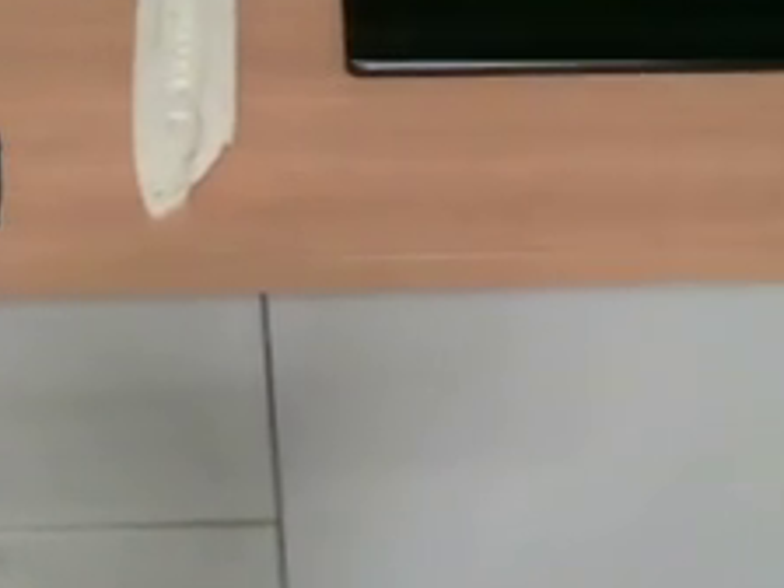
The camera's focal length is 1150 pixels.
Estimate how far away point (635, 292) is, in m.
0.46
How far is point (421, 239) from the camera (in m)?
0.43
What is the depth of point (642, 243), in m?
0.44
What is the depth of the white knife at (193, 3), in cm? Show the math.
Physical size ≈ 4.2 cm
Endpoints: (139, 2), (237, 4)
Size in the image = √((237 - 139)² + (4 - 2)²) = 98 px
Depth = focal length · physical size / size in the image = 1150 · 4.2 / 98 = 49.3 cm
